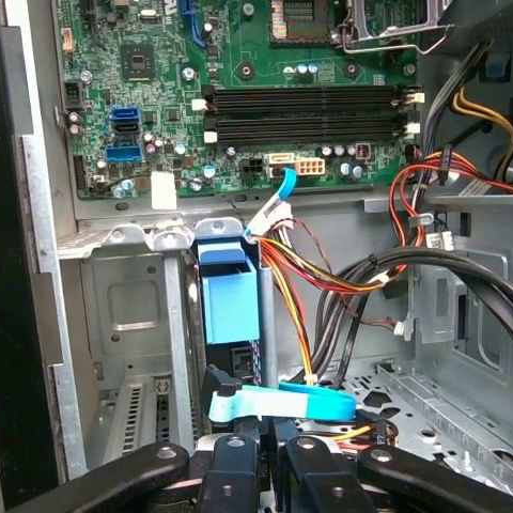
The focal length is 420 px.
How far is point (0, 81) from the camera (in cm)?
12.6
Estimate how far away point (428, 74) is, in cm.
31.8
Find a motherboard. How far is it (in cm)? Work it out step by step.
Pixel: (217, 93)
Opposite edges: (64, 100), (415, 87)
Apparent span = sqrt((415 - 64)^2 + (100 - 87)^2) = 351 px
Real span: about 24.2 cm
Depth = focal length * real span / apparent span = 420 * 24.2 / 351 = 29.0 cm
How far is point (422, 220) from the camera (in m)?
0.291
